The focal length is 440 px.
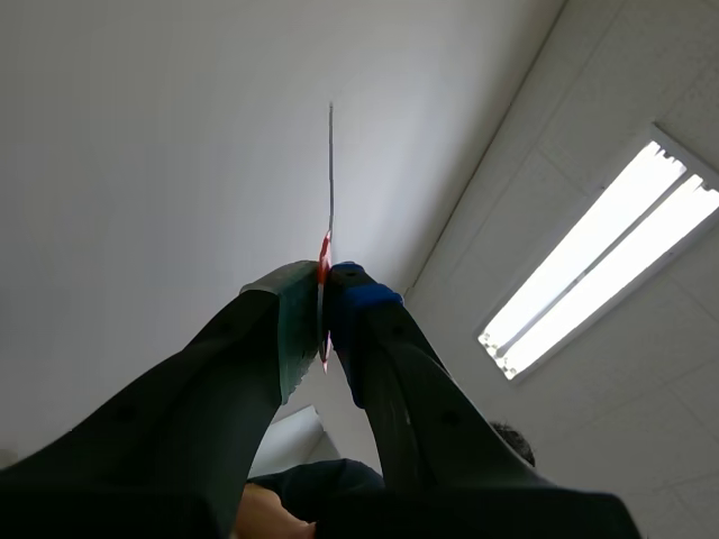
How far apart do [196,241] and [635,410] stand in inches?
58.35

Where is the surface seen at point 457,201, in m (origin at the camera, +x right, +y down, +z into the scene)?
(0.376, -0.269, 1.813)

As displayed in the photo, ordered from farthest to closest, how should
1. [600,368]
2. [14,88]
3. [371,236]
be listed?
[371,236] > [600,368] > [14,88]

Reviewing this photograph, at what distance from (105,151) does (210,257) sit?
49.6 centimetres

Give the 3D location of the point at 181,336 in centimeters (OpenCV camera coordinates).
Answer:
(-69.0, 26.0, 163.1)

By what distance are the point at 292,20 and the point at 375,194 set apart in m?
0.685

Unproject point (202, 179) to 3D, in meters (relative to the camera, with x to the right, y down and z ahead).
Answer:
(-0.425, -0.228, 1.137)

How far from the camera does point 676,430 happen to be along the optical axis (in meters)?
1.309

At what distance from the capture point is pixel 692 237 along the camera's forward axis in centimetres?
111.2

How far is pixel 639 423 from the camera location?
1409mm

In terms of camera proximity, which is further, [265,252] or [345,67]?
[265,252]

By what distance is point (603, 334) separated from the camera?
1.421 metres

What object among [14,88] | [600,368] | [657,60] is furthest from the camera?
[600,368]

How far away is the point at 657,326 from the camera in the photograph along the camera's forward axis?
1262 millimetres

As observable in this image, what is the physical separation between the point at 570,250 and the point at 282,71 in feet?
3.407

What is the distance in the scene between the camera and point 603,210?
129.6 centimetres

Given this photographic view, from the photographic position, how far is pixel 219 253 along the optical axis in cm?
138.6

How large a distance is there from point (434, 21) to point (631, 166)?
662mm

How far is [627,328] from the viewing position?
4.418ft

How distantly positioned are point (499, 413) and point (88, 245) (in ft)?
5.753

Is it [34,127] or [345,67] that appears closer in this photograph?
[34,127]

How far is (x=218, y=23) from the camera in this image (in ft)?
2.841

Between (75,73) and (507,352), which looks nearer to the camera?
(75,73)
